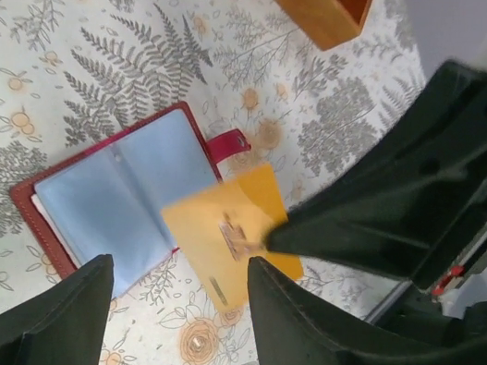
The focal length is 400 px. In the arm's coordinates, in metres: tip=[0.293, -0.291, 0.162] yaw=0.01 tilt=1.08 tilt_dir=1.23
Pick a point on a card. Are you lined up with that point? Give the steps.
Card: pixel (221, 220)
Where the gripper would land if lowered vertically: (66, 257)
Error right in the image ≈ 0.035 m
Error up in the image ≈ 0.020 m
Image right, in the arm's axes = (cos(yaw), sin(yaw)) = (cos(0.01), sin(0.01)) = (1.000, 0.010)
Image up, in the arm's axes = (-sin(yaw), cos(yaw)) = (-0.010, 1.000)
Move = error right · image right + error up · image up = 0.035 · (1.000, 0.010) + 0.020 · (-0.010, 1.000) = (0.035, 0.020) m
Target = tip + move = (0.293, -0.291) + (0.035, 0.020) = (0.328, -0.271) m
Distance to move = √(0.035² + 0.020²) = 0.040 m
Lined up (within 0.02 m)? 0.040 ≥ 0.02, so no
